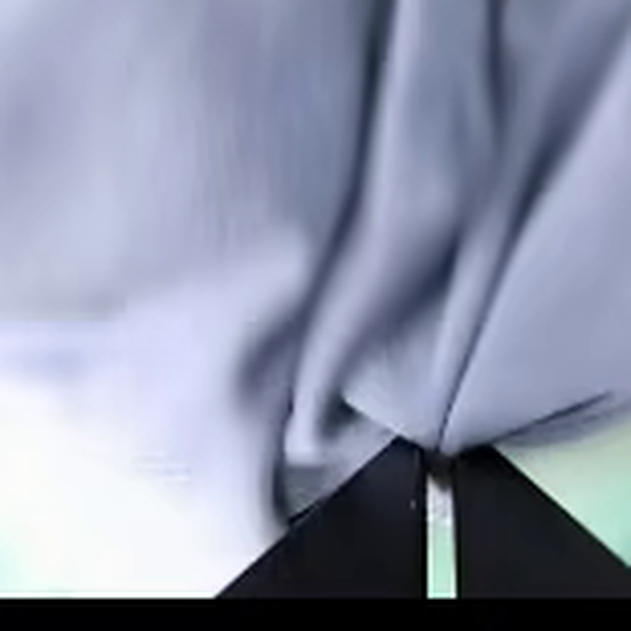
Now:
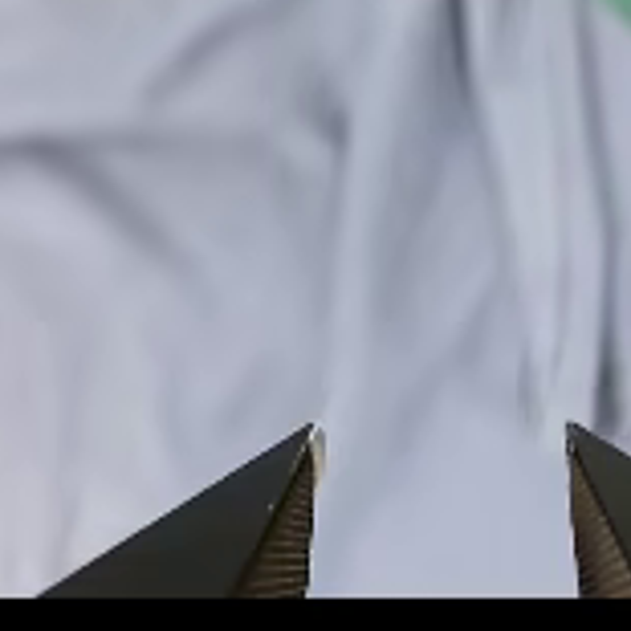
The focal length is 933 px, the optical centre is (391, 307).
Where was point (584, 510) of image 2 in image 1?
on the gripper
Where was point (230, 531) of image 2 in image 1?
on the gripper
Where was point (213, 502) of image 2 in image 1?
on the gripper
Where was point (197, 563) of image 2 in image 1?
on the gripper
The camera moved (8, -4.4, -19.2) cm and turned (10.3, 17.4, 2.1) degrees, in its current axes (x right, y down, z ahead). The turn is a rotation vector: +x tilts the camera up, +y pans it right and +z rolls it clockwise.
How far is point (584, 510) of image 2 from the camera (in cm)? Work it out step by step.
Match in image 1: it moves with the camera, so can't triangulate
Depth ~ 17.6 cm
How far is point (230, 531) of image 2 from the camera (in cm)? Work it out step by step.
Match in image 1: it moves with the camera, so can't triangulate
Depth ~ 14.8 cm
